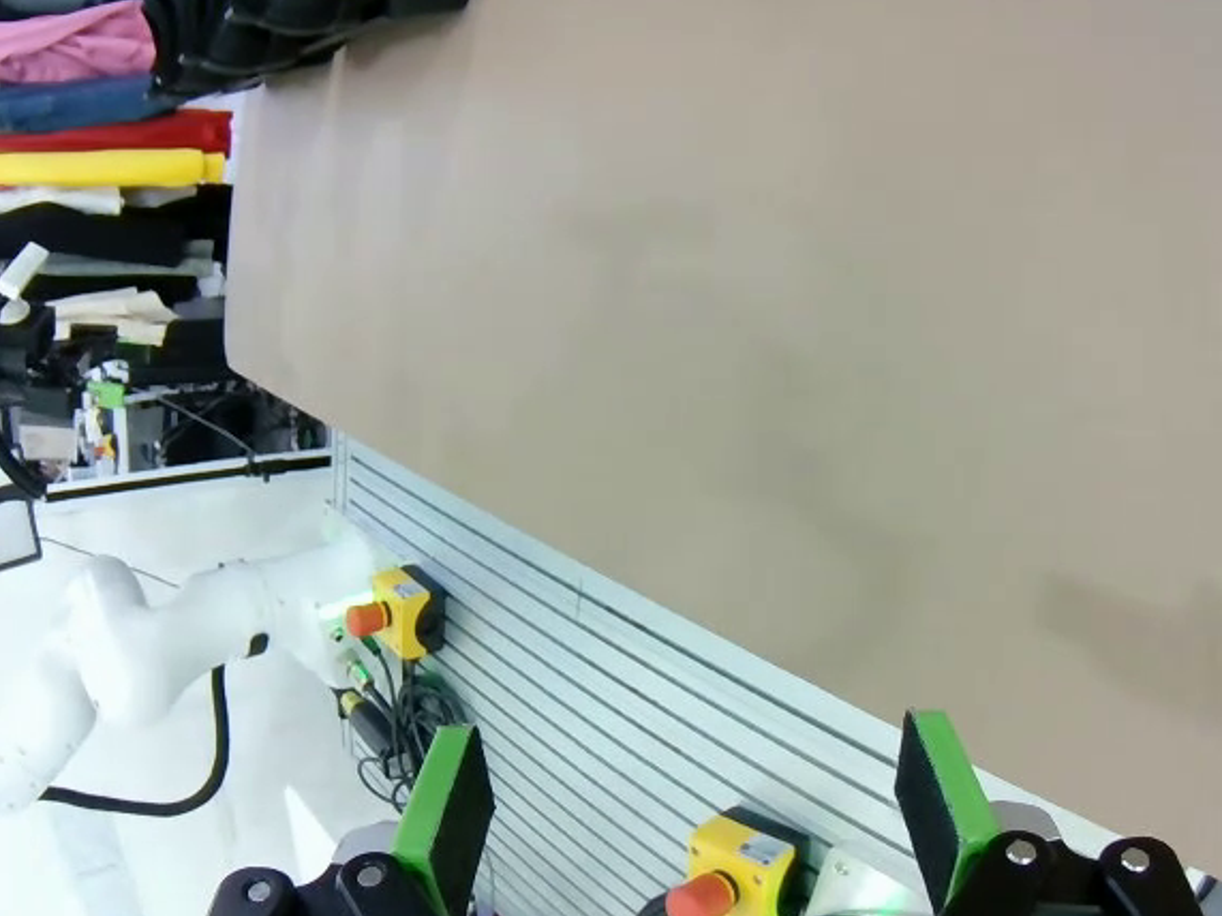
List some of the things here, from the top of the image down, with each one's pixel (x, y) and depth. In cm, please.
black garment: [204, 215]; 163.1 cm
black garment: [174, 289]; 165.0 cm

